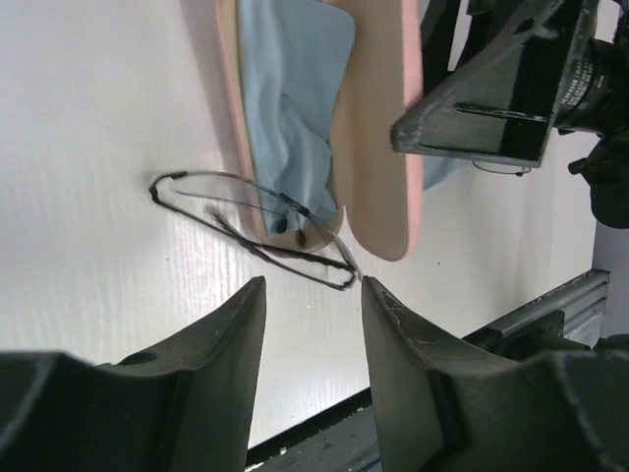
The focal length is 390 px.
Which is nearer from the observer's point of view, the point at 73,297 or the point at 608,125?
the point at 73,297

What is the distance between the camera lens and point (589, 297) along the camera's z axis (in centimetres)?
63.2

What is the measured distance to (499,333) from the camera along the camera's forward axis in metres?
0.458

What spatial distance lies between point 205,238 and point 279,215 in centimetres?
4.6

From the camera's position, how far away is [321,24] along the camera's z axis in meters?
0.205

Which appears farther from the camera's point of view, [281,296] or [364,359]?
[364,359]

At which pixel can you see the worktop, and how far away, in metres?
(89, 118), 0.183 metres

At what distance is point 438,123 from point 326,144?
0.072 m

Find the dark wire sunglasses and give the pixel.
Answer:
(257,229)

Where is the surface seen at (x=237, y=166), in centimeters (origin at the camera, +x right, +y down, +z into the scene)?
(-4.9, -4.4, 23.2)

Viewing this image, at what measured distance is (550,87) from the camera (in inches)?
7.59

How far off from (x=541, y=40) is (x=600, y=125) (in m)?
0.093

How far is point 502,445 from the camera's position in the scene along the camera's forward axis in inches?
1.78

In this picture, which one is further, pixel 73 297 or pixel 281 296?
pixel 281 296

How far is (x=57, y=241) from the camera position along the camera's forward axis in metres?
0.182

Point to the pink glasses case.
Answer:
[378,147]

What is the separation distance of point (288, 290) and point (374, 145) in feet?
0.382

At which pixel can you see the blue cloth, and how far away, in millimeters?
(286,80), 218 millimeters

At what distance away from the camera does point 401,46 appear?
0.587ft

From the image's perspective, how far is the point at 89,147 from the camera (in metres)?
0.185

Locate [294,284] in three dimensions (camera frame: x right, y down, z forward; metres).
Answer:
(-0.017, 0.032, 0.271)
